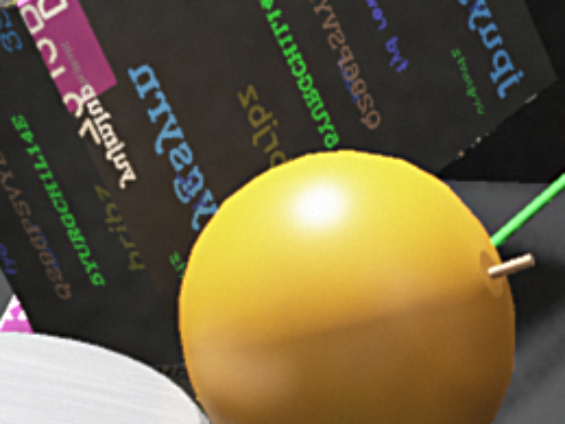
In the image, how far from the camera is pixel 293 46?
1.931 ft

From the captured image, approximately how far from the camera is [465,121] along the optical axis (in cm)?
62.8

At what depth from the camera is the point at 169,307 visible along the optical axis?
0.554m

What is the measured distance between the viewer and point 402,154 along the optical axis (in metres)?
0.611

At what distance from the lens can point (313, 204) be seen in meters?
0.495

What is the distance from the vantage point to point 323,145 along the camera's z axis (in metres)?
0.592

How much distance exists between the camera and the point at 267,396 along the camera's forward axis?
1.606 feet

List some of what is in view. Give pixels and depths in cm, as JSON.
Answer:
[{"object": "box", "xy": [223, 53], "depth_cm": 57.3}]
